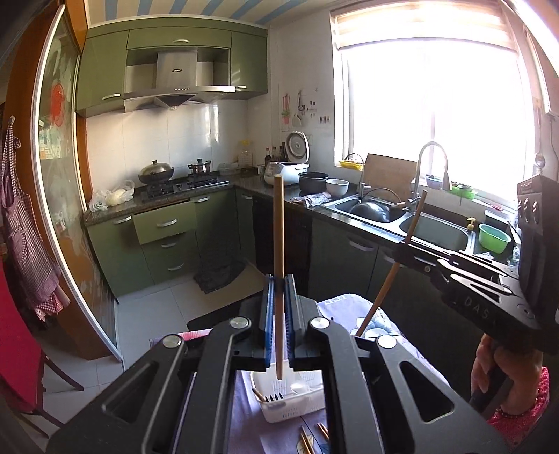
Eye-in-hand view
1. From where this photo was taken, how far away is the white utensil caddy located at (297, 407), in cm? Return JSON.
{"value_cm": 24.8}
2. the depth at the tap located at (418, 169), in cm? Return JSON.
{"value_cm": 94.8}
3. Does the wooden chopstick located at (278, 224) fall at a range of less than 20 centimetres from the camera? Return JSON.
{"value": true}
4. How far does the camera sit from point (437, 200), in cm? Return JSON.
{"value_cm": 101.9}
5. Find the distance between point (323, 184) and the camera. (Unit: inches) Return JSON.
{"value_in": 53.1}
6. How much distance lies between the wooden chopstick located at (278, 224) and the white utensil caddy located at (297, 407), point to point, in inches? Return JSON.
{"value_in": 12.3}
